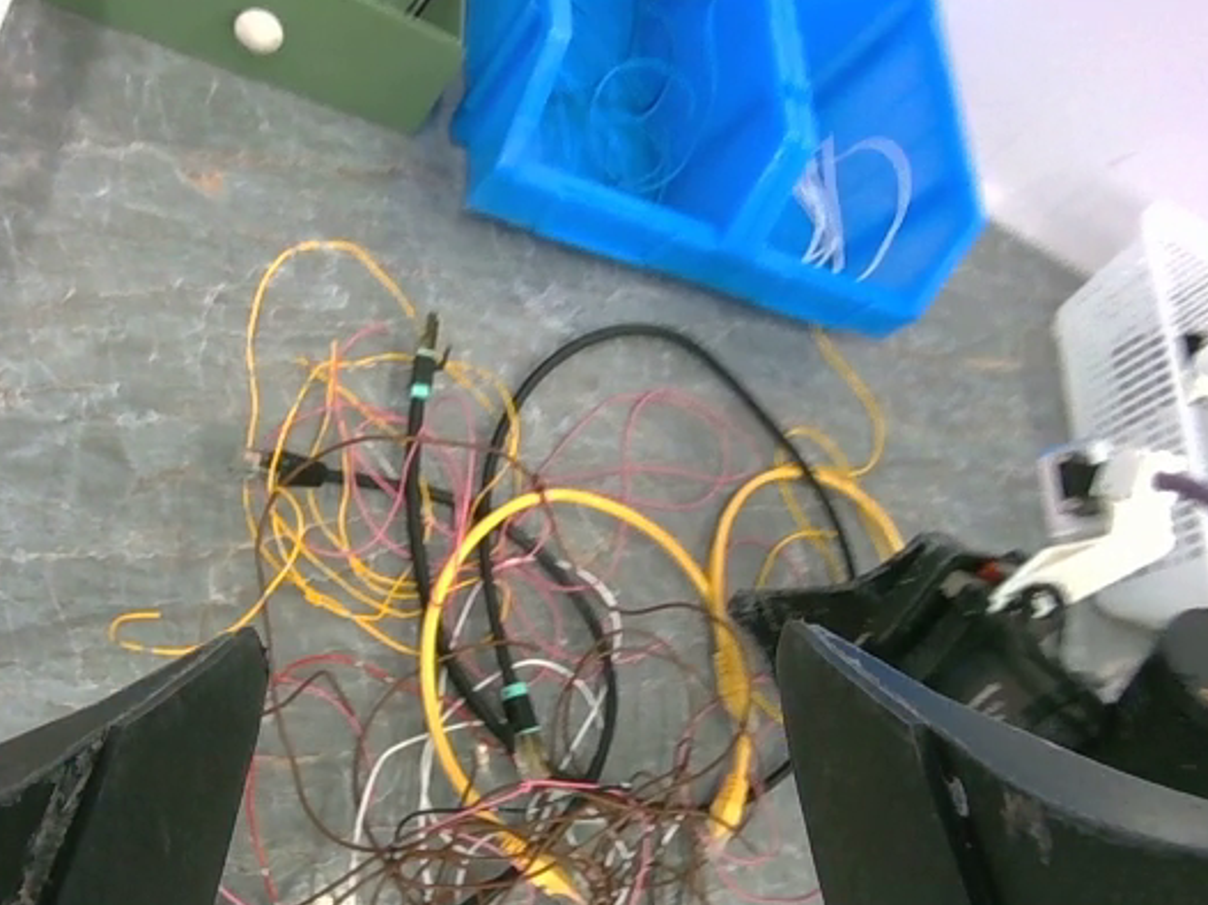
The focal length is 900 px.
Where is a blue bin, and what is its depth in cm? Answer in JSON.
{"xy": [632, 127], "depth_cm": 56.3}
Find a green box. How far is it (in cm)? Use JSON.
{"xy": [357, 53], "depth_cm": 42.8}
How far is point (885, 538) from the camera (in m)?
0.58
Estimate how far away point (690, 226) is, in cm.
48.8
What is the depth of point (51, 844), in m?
0.08
